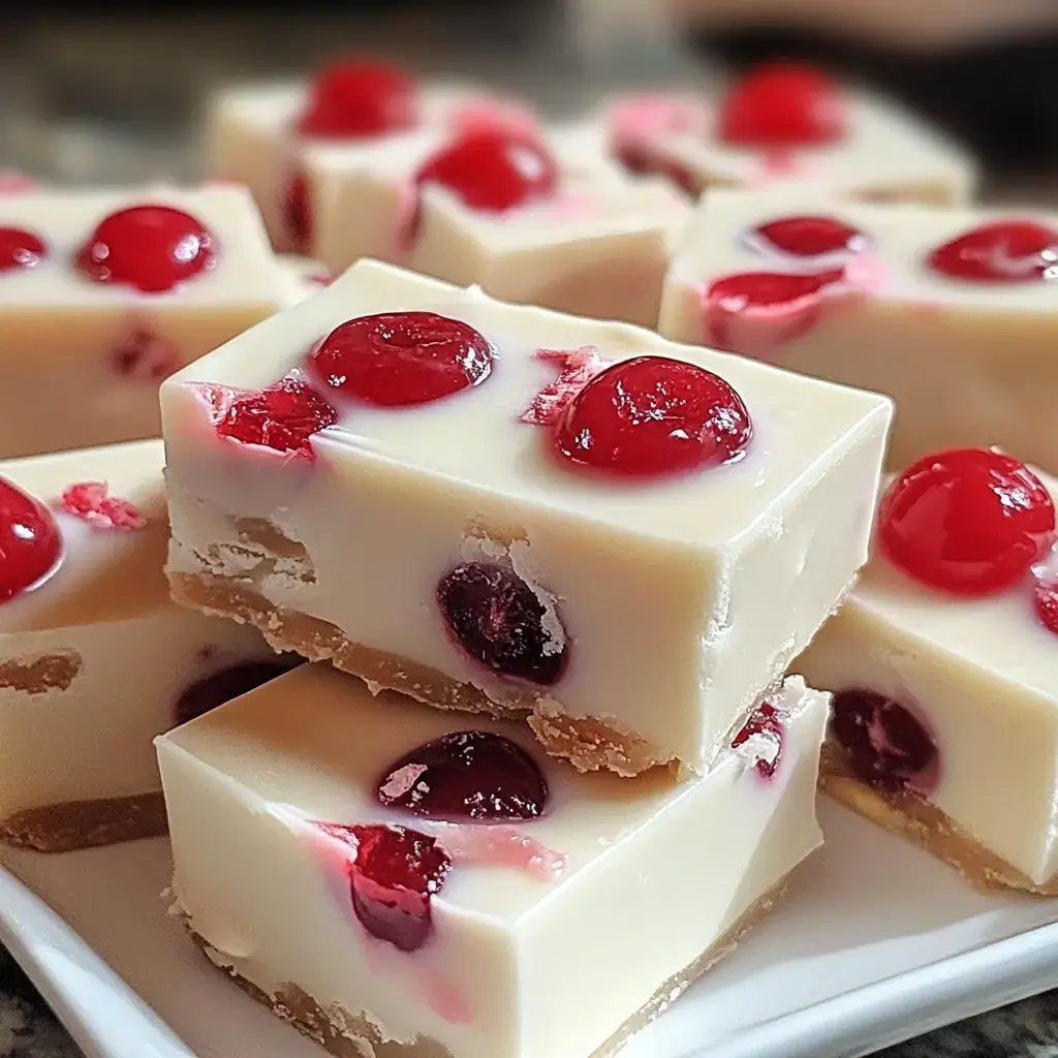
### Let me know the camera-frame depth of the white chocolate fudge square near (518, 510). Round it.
Its depth is about 0.22 m.

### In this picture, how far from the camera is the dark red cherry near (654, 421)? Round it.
0.22 m or so.

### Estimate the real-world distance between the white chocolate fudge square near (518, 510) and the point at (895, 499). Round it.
approx 0.05 m

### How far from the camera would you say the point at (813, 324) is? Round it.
Somewhere near 0.27 m.

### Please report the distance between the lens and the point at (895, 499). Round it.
The depth is 0.25 m.

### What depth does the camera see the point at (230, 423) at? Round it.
Roughly 0.23 m.

